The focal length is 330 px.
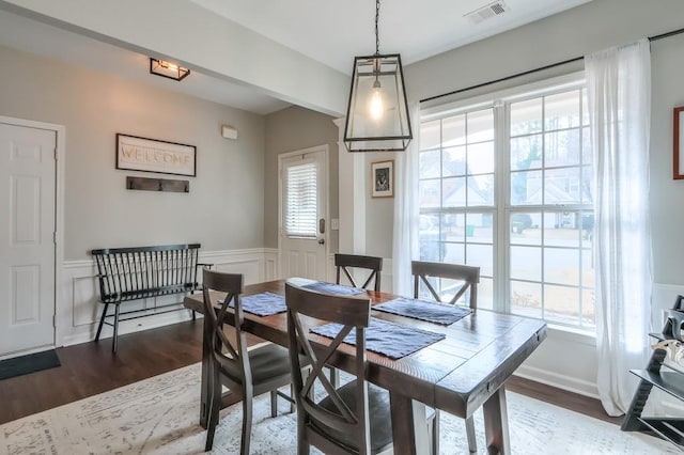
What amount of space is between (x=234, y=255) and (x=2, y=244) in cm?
227

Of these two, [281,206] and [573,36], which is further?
[281,206]

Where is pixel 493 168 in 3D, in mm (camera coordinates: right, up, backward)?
(1285, 504, -2836)

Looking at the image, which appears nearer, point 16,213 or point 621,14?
point 621,14

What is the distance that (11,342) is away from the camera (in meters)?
3.05

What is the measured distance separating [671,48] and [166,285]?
190 inches

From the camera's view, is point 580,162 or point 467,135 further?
point 467,135

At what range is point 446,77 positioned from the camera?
307cm

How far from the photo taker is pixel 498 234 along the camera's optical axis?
2814 mm

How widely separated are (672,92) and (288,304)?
8.68 ft

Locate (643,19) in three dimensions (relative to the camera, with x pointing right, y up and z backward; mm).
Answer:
(1946, 1340, -2150)

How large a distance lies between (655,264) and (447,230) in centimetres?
145

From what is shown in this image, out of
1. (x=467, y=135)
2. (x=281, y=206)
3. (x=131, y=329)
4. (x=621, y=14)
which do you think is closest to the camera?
(x=621, y=14)

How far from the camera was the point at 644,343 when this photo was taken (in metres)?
2.09

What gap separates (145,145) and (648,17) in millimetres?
4538

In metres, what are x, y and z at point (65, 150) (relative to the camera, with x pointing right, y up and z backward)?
(-2.74, 0.77, -3.31)

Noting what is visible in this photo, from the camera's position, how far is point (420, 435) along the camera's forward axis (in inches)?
47.1

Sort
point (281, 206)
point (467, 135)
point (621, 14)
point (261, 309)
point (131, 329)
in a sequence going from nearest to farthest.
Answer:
point (261, 309) → point (621, 14) → point (467, 135) → point (131, 329) → point (281, 206)

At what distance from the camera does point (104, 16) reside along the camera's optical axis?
6.46 ft

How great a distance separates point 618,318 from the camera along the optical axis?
216 centimetres

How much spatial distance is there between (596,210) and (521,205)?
0.53 metres

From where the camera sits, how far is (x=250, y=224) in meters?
4.85

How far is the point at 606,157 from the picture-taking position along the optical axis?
7.27 ft
